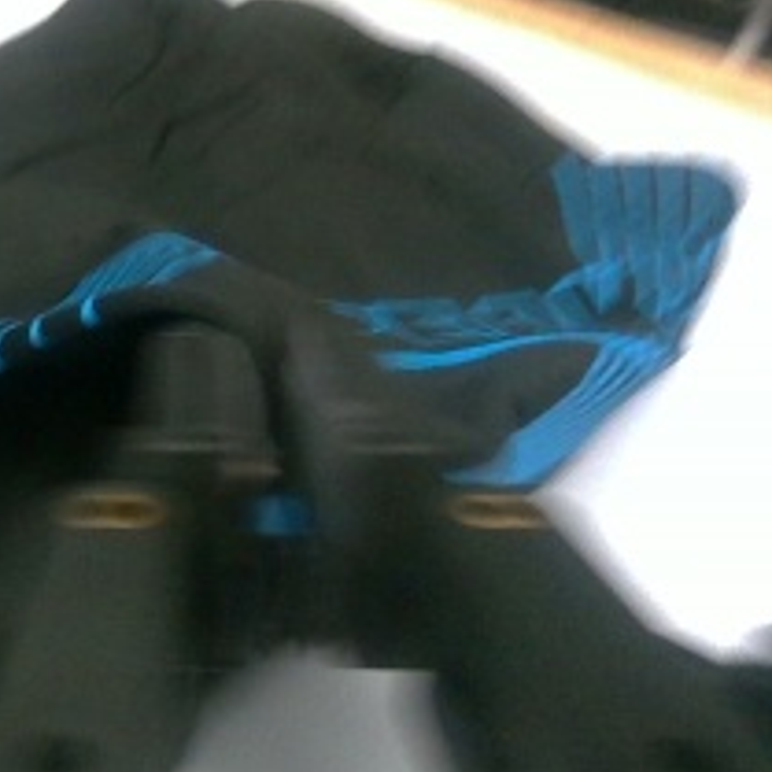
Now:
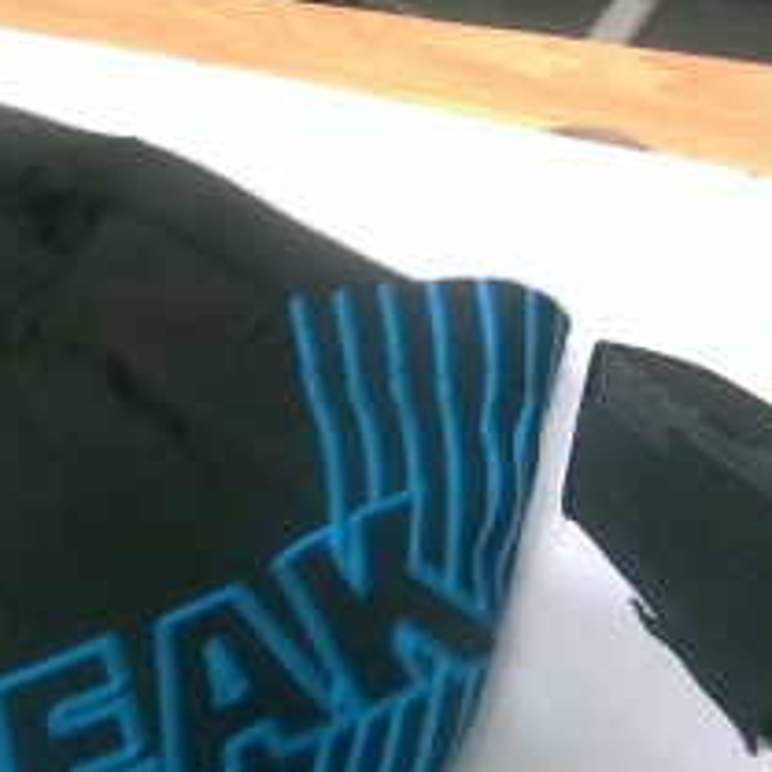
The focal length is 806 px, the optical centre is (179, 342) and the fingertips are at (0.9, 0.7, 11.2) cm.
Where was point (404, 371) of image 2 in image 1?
[634, 212]
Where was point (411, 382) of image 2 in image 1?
[638, 218]
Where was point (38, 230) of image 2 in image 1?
[368, 93]
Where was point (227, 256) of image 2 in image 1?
[501, 134]
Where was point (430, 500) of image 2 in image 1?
[645, 279]
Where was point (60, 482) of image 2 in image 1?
[401, 226]
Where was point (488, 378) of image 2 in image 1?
[690, 224]
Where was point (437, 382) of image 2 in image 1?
[657, 220]
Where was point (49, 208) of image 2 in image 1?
[375, 83]
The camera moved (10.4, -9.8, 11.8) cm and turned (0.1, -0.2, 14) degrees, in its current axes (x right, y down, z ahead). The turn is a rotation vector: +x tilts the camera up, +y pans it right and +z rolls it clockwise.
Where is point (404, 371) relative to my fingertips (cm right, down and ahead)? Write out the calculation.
In image 1: (634, 212)
Lens distortion: small
Corrected for the turn = (634, 212) rotated by (-0.1, 0.2, -14) degrees = (593, 106)
Shift in y = 106 - 371 = -265 px
Pixels from centre = 106 - 342 = -236 px
Depth = (focal length × move down - pixels from centre × move ahead) / shift = (806 × (-9.8) - (-236) × 11.8) / (-265) = (-7898.8 - (-2784.8)) / (-265) = -5114 / (-265) = 19.3 cm
Right of the camera = (x - centre x) × depth / focal length = (404 - 179) × 19.3 / 806 = 5.4 cm
Down from the camera = (y - centre y) × depth / focal length = (371 - 342) × 19.3 / 806 = 0.7 cm
Offset = (right, down, depth) - fingertips = (5.4, 0.7, 19.3) - (0.9, 0.7, 11.2) = (4.5, 0.0, 8.1) cm
Between the fingers? no
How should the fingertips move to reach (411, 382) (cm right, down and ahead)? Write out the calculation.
In image 1: (638, 218)
Lens distortion: small
Corrected for the turn = (638, 218) rotated by (-0.1, 0.2, -14) degrees = (598, 111)
Shift in y = 111 - 382 = -271 px
Pixels from centre = 111 - 342 = -231 px
Depth = (focal length × move down - pixels from centre × move ahead) / shift = (806 × (-9.8) - (-231) × 11.8) / (-271) = (-7898.8 - (-2725.8)) / (-271) = -5173 / (-271) = 19.1 cm
Right of the camera = (x - centre x) × depth / focal length = (411 - 179) × 19.1 / 806 = 5.5 cm
Down from the camera = (y - centre y) × depth / focal length = (382 - 342) × 19.1 / 806 = 0.9 cm
Offset = (right, down, depth) - fingertips = (5.5, 0.9, 19.1) - (0.9, 0.7, 11.2) = (4.6, 0.2, 7.9) cm
Between the fingers? no
